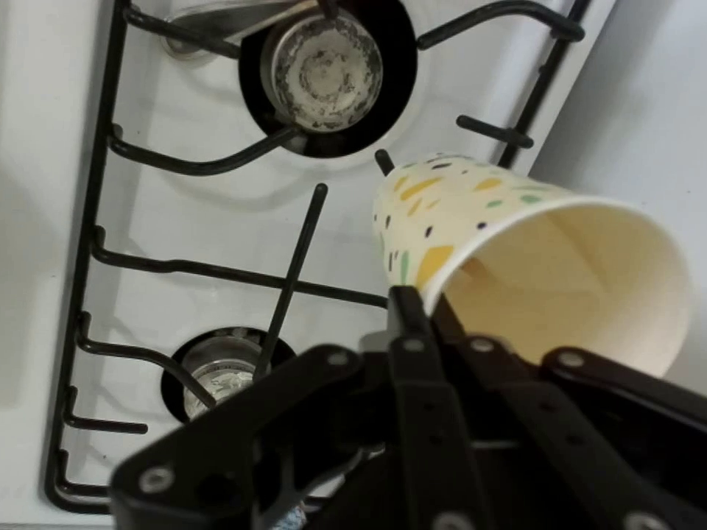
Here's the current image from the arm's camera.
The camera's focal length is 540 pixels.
please estimate depth for the black grate near (238, 275)

roughly 12.7 in

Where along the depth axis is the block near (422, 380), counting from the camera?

not in the image

